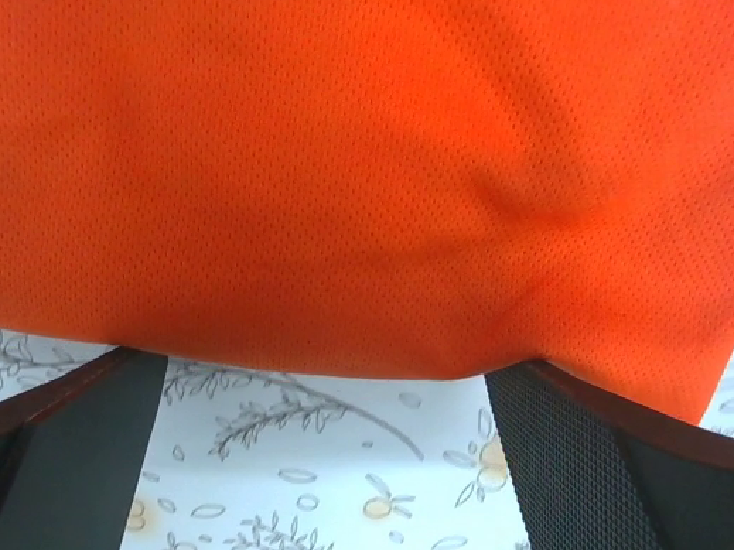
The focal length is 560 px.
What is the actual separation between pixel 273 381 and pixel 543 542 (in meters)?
0.078

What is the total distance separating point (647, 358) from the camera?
139 mm

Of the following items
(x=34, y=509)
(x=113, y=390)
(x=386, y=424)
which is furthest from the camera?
(x=386, y=424)

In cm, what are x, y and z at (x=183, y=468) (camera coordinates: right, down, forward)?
(-5.6, 5.9, 16.3)

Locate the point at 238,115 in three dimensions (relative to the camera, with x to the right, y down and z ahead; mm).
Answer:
(-27, -33, 114)

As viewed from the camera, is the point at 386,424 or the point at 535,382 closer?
the point at 535,382

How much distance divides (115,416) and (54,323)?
3.3 cm

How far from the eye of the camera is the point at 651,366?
14.0cm

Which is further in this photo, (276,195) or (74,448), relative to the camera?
(276,195)

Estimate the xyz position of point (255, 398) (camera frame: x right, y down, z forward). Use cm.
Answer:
(-3.2, 3.5, 15.6)

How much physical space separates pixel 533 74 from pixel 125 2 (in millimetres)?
83

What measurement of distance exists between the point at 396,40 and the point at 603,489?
0.089m

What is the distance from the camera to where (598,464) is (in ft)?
0.293

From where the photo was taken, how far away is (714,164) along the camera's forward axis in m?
0.126

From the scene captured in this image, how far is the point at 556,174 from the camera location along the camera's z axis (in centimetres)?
12.1

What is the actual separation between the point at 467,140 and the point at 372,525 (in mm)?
125

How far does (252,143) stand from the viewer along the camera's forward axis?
11.6 centimetres

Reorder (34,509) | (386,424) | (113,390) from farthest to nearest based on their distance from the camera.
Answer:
(386,424) → (113,390) → (34,509)

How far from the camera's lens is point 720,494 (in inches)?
2.48

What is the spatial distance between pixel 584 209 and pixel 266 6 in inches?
3.14

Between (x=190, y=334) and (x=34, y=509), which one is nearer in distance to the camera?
(x=34, y=509)

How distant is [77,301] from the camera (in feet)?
0.413

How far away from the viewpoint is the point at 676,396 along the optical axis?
0.476 feet
